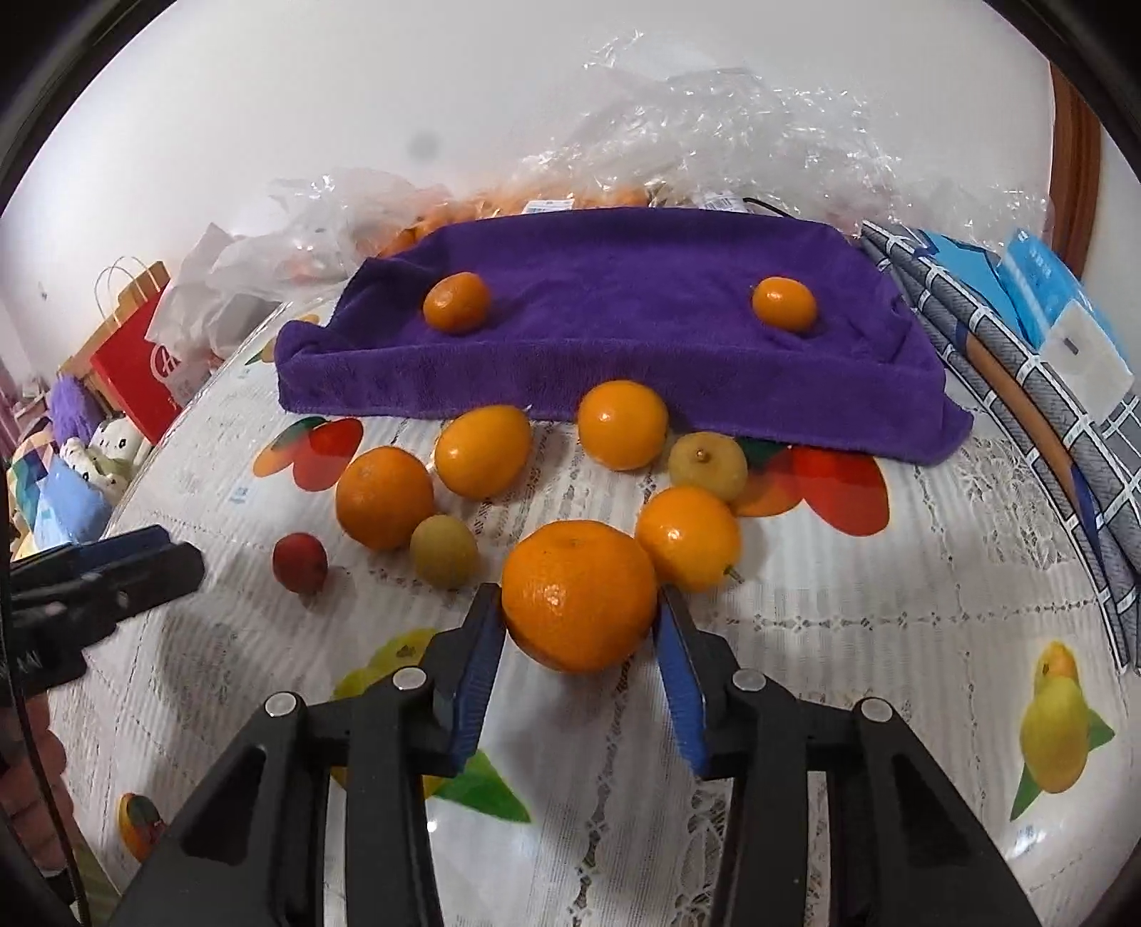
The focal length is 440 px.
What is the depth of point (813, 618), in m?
0.123
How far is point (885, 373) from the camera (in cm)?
14.1
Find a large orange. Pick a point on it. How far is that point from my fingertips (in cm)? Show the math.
Where the fingertips would meet: at (582, 605), depth: about 12.9 cm
Large orange: at (580, 590), depth: about 10.0 cm
Forward = object depth - fingertip depth = 10.0 - 12.9 = -2.9 cm
Right of the fingertips: about -0.1 cm
Down from the fingertips: about -1.2 cm
Distance = sqrt(forward^2 + right^2 + down^2) = sqrt((-2.9)^2 + (-0.1)^2 + (-1.2)^2) = 3.1 cm
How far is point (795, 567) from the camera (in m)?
0.135
